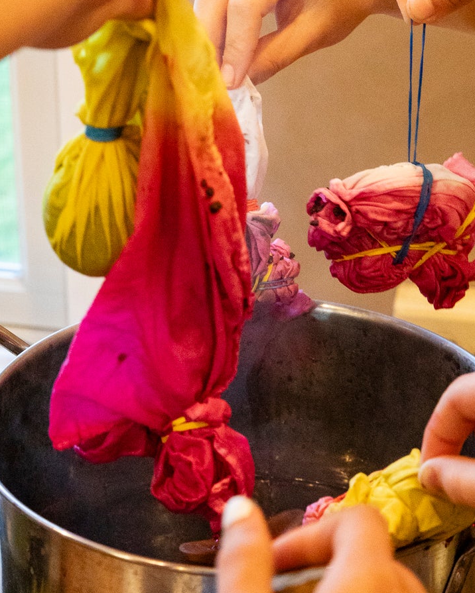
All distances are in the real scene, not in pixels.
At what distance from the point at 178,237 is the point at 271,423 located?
312 millimetres

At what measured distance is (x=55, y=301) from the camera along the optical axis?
126 centimetres

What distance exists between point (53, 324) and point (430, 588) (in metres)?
0.85

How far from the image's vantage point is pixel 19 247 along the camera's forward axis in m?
1.27

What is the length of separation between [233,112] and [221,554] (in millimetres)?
215

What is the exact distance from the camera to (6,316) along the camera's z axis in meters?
1.28

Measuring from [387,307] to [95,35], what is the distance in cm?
67

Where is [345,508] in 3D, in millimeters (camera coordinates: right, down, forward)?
(48, 95, 472)

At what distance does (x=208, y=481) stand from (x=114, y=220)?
15cm

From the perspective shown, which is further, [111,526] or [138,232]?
[111,526]

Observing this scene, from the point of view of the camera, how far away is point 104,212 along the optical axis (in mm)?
498

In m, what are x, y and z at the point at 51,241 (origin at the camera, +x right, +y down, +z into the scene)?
(-0.09, -0.03, 0.51)

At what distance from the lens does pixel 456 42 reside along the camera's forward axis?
1014 millimetres

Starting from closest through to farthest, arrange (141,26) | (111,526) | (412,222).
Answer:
(141,26), (412,222), (111,526)

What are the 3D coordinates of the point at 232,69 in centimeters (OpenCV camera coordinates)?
(0, -13, 63)

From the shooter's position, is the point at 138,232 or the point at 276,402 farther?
the point at 276,402

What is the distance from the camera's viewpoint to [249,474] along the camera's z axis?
568mm

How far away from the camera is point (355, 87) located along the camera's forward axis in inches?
41.2

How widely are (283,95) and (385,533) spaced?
2.33ft

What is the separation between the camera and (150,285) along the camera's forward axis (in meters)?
0.51

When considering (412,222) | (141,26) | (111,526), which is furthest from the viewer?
(111,526)

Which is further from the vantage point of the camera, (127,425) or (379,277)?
(379,277)

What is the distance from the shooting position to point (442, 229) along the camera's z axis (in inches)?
24.5
